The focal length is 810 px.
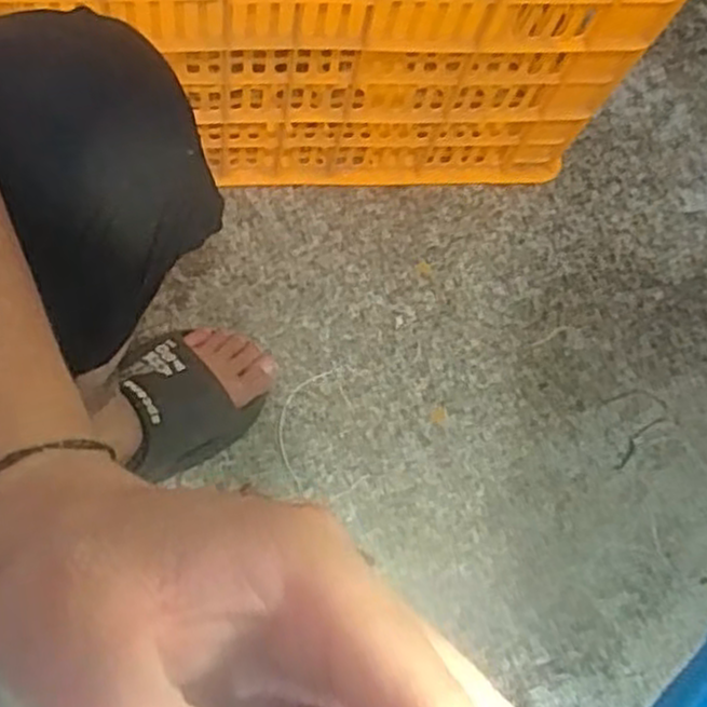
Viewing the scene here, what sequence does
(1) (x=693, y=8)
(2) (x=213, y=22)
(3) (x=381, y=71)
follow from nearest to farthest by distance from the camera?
1. (2) (x=213, y=22)
2. (3) (x=381, y=71)
3. (1) (x=693, y=8)

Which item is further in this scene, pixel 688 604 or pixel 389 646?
pixel 688 604

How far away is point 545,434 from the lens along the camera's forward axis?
0.865 metres

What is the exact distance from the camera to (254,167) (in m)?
0.884

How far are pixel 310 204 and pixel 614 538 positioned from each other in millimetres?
446

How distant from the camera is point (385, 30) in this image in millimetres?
665

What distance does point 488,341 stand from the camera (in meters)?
0.886

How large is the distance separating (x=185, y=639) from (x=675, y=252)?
89.0 centimetres

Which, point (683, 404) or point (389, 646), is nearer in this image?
point (389, 646)

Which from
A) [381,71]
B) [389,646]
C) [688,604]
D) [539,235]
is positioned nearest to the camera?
[389,646]

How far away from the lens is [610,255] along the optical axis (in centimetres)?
93.7

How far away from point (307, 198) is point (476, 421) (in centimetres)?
29.8

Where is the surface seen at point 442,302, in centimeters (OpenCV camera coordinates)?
(9.2, -5.9, 89.0)

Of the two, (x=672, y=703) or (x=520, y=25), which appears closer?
(x=520, y=25)

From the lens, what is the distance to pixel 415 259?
89.8 centimetres

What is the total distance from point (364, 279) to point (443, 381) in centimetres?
13.4

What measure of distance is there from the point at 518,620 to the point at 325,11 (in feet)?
1.867

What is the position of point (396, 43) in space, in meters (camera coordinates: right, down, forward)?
(0.038, -0.272, 0.684)

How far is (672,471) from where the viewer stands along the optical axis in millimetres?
869

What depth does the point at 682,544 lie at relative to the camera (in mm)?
847

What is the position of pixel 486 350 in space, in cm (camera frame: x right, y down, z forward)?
(13.5, -0.9, 88.2)

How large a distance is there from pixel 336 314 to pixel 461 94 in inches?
10.24

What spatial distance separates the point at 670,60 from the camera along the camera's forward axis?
102.7 cm
